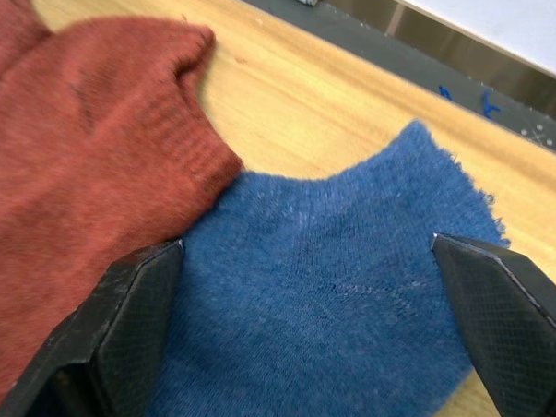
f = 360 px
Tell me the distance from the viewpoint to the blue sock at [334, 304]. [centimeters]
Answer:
The blue sock at [334, 304] sits about 9.6 centimeters away.
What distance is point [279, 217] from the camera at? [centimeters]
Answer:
Looks like 10.6 centimeters.
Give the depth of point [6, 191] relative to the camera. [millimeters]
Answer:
Looks like 105 millimeters.
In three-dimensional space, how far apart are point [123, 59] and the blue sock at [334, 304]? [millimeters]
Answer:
roughly 106 millimeters
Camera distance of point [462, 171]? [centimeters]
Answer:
Roughly 11.2 centimeters.
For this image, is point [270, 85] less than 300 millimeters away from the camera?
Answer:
Yes
